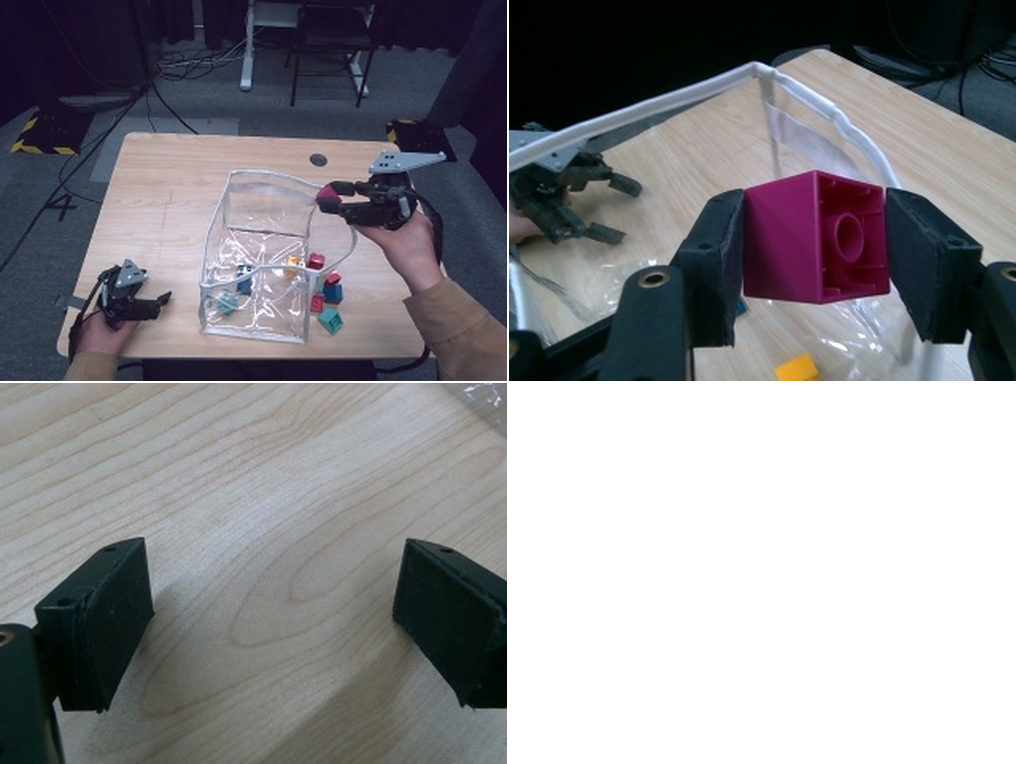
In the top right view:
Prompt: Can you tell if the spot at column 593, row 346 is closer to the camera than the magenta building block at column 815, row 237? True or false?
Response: True.

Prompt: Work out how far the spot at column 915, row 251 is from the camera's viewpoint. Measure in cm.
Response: 7.9 centimeters.

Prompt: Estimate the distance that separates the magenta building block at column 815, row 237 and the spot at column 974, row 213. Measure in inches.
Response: 14.8 inches.

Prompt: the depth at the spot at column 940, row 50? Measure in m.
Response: 1.514 meters.

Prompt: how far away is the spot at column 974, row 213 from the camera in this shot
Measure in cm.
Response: 38.2 centimeters.

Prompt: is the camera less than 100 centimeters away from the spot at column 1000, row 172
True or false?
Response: True.

